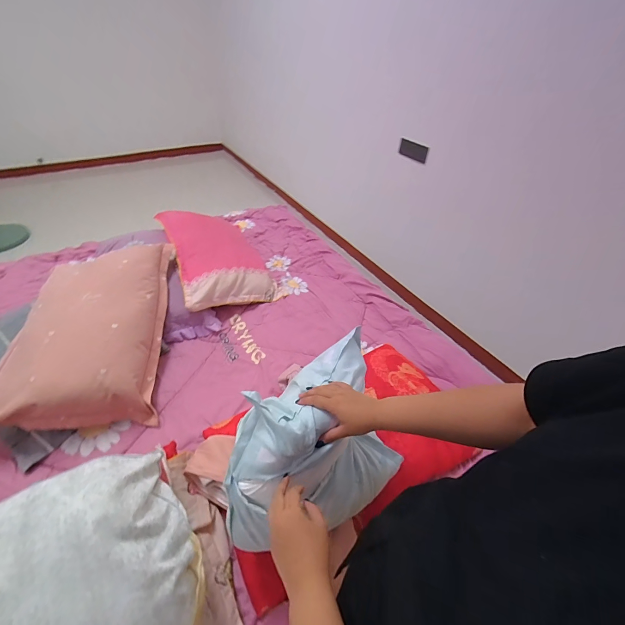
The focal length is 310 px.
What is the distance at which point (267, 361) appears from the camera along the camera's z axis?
3.311 feet

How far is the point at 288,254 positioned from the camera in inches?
56.98

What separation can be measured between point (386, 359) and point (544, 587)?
0.70 m

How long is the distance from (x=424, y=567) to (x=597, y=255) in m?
1.01

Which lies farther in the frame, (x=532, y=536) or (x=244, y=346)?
(x=244, y=346)

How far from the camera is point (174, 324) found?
1045mm

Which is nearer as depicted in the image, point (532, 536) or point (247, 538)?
point (532, 536)

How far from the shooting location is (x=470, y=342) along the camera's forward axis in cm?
159.4

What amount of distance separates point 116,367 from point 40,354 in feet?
0.57

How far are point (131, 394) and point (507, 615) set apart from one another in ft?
2.76

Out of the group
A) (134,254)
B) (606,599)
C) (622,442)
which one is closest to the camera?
(606,599)

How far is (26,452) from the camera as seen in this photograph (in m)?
0.76

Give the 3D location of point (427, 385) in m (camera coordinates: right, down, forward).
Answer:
(0.333, 0.213, 0.896)

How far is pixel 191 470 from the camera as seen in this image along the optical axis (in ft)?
2.30

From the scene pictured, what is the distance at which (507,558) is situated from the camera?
27.5 centimetres

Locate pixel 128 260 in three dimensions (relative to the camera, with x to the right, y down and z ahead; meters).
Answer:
(-0.592, -0.168, 0.984)

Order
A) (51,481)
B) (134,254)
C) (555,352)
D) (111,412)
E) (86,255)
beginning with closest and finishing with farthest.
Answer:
(51,481) → (111,412) → (134,254) → (555,352) → (86,255)

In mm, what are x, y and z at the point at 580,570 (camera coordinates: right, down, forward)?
(223, 215, 258)

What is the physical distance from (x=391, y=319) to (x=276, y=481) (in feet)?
2.54

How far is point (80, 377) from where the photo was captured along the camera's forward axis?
30.58 inches

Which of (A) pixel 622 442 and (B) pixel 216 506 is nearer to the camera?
(A) pixel 622 442

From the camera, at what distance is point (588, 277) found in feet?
3.15

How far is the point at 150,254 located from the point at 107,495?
760 millimetres
